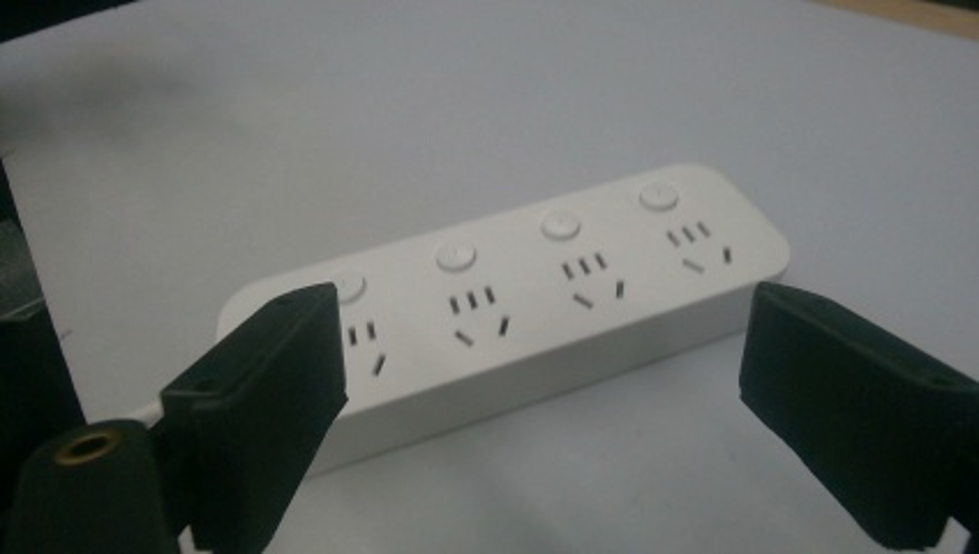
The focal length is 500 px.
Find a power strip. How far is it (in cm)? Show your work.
Pixel: (543, 287)
Edges: (480, 221), (535, 399)
Size in pixels = √((535 - 480)² + (399 - 221)²) = 186 px
Actual size ≈ 7.1 cm
Depth = focal length × actual size / size in pixels = 500 × 7.1 / 186 = 19.1 cm
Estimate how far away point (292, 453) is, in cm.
7.4
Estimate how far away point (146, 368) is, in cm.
20.1
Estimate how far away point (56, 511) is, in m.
0.05
